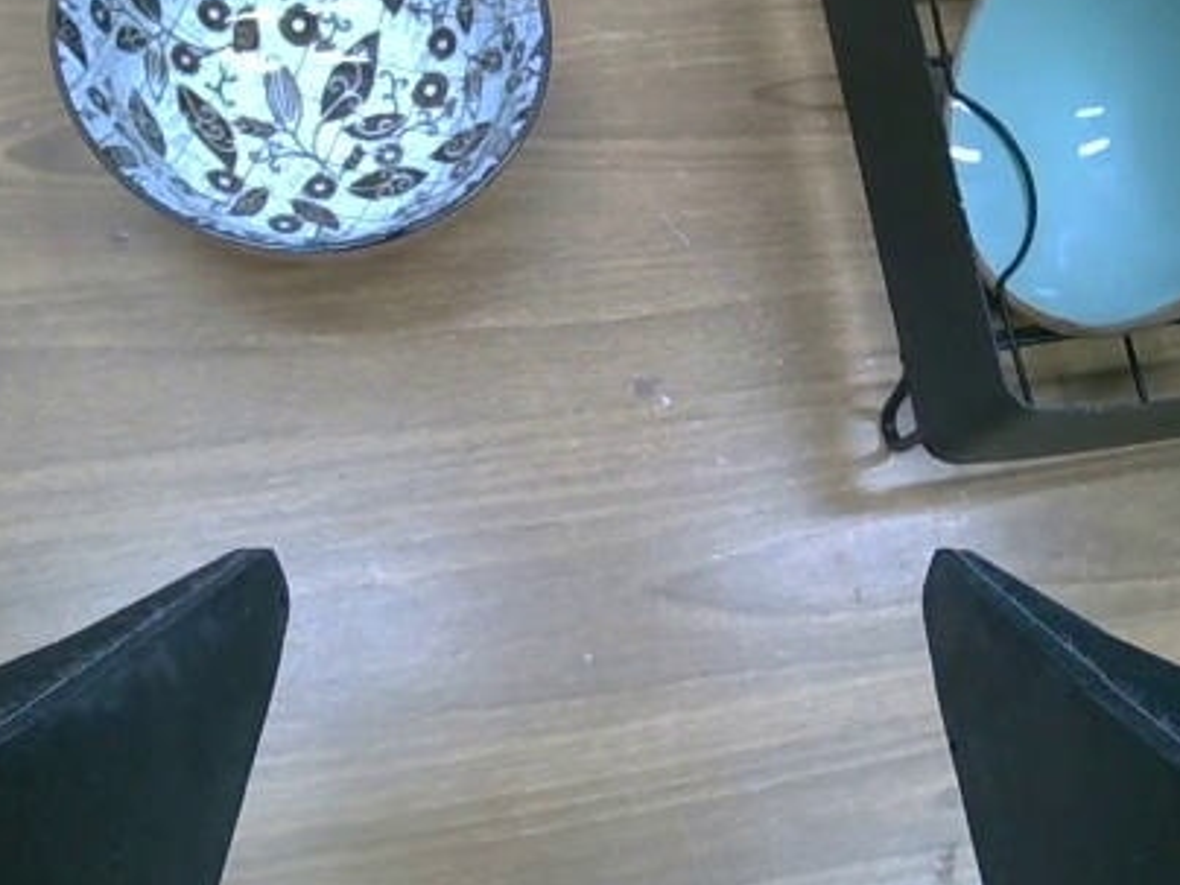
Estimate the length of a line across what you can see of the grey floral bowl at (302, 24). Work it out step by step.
Physical size: about 11.6 cm
Edge pixels: (52, 50), (548, 24)
Size in pixels = sqrt((548 - 52)^2 + (50 - 24)^2) = 497 px
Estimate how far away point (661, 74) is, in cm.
35.1
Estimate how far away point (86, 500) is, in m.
0.29
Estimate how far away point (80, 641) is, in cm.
11.0
